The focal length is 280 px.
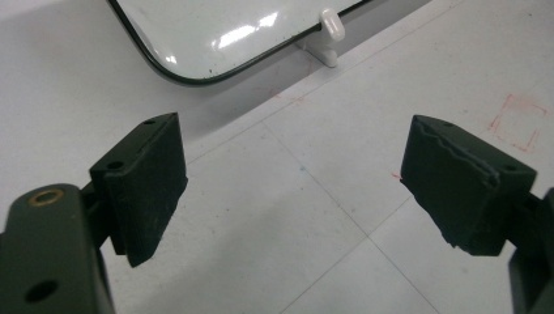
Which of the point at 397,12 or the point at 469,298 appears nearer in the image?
the point at 469,298

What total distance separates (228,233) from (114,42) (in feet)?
0.60

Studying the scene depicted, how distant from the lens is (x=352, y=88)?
7.86 inches

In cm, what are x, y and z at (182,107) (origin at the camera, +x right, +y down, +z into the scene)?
(-6.3, -3.3, 18.8)

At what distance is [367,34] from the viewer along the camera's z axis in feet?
0.76

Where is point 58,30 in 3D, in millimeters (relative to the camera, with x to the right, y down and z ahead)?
(-179, -103, 230)

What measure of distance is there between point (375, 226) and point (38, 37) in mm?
287

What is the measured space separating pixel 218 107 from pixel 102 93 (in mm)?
83

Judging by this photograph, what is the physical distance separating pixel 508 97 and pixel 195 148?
0.22 metres

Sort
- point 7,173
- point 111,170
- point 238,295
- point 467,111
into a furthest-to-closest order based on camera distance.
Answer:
point 467,111, point 7,173, point 238,295, point 111,170

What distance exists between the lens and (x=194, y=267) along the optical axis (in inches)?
5.36

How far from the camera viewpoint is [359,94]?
196 millimetres

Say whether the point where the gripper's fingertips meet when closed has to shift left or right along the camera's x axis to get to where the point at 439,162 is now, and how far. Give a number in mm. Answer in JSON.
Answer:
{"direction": "right", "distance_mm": 44}

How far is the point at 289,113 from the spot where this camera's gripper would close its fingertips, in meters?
0.08

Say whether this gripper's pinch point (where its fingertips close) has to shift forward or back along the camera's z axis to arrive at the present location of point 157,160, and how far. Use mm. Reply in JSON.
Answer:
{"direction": "back", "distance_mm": 24}

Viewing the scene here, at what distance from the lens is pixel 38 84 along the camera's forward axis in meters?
0.20

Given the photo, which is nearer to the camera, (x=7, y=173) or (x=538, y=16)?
(x=7, y=173)

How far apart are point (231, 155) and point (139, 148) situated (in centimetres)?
9.2

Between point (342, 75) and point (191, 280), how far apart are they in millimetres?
164

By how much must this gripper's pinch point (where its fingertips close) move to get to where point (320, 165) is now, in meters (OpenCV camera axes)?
(0.021, 0.009, 0.059)

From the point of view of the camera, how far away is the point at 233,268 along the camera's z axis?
0.447 ft

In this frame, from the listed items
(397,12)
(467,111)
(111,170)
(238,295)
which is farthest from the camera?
(397,12)

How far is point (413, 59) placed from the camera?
0.22m

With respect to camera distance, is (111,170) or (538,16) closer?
(111,170)

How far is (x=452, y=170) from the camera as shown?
80mm

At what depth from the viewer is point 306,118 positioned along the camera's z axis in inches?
7.29

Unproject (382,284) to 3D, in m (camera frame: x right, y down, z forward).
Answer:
(0.050, 0.060, 0.133)
